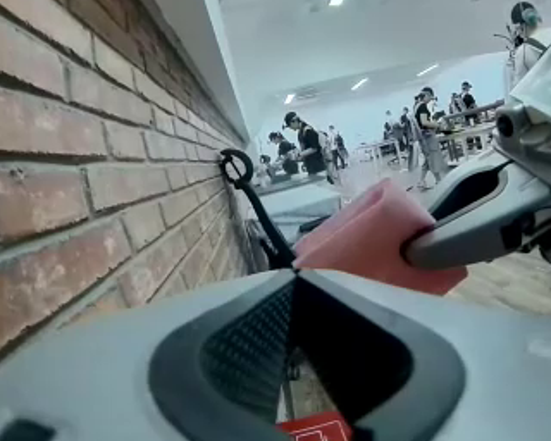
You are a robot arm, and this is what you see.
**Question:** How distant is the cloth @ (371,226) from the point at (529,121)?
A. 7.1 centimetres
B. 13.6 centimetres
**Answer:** B. 13.6 centimetres

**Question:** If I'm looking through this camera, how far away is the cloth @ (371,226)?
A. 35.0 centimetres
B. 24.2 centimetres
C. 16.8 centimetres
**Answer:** C. 16.8 centimetres

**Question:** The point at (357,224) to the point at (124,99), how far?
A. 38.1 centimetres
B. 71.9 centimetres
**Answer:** A. 38.1 centimetres

